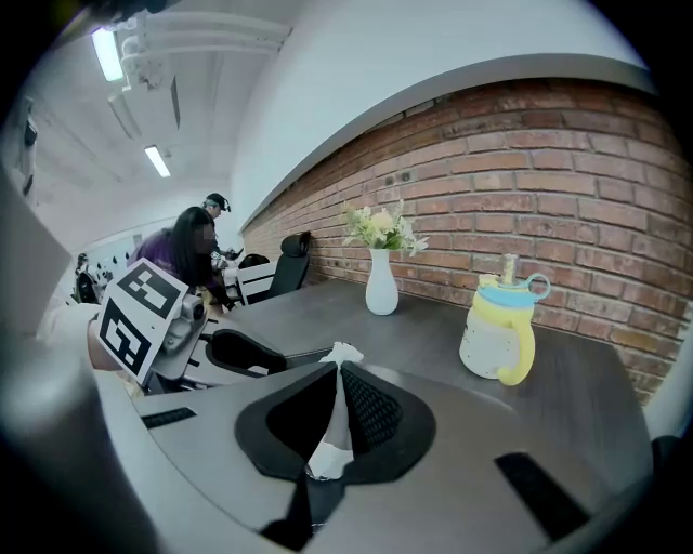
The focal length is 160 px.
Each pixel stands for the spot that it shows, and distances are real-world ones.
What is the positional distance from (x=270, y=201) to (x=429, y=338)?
1741mm

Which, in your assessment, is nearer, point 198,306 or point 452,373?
point 198,306

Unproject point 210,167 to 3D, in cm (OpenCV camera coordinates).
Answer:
(-322.8, -272.6, 279.1)

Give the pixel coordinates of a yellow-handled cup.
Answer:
(500, 335)

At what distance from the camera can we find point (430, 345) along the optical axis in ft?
1.108

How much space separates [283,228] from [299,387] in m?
1.626

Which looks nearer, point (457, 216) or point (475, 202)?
point (475, 202)

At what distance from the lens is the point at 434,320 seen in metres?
0.431

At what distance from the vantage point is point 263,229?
6.672ft

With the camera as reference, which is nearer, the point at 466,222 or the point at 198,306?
the point at 198,306

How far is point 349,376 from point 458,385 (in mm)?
266

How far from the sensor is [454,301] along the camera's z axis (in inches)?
19.56

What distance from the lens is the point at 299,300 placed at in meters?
0.709

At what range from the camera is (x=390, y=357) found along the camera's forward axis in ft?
1.066

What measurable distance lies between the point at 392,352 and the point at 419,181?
21.35 inches

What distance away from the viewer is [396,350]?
346 millimetres

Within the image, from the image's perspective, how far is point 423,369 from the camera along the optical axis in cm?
27.8

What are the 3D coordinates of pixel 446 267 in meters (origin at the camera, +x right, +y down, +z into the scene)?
(0.341, -0.042, 0.496)
